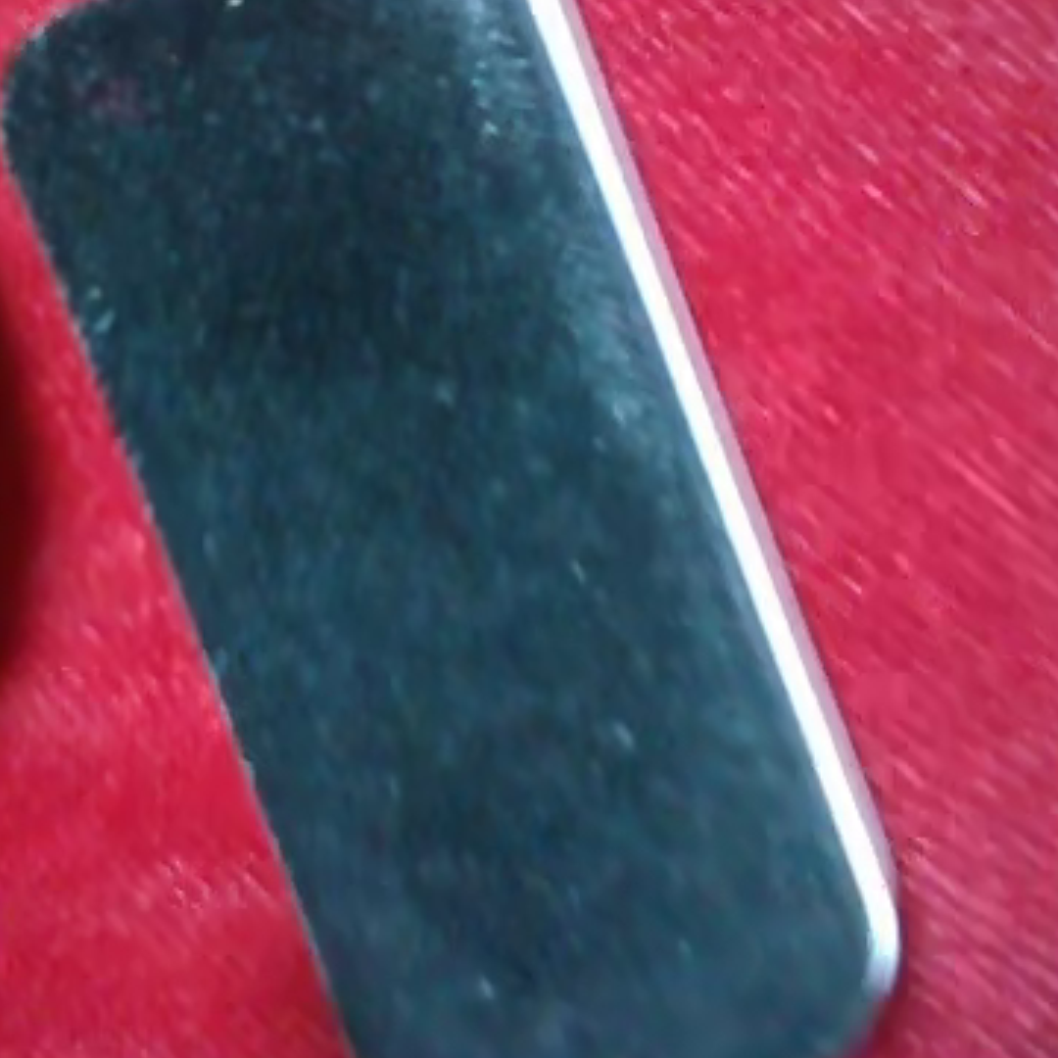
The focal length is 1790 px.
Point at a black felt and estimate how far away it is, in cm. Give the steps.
Position in the image: (304, 171)
Edges: (199, 626), (687, 436)
Size in the image = sqrt((687 - 199)^2 + (626 - 436)^2) = 524 px
True size ≈ 5.3 cm
Distance = focal length * true size / size in the image = 1790 * 5.3 / 524 = 18.1 cm
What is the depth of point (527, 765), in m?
0.175
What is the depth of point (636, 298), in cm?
17.3
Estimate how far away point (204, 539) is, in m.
0.181
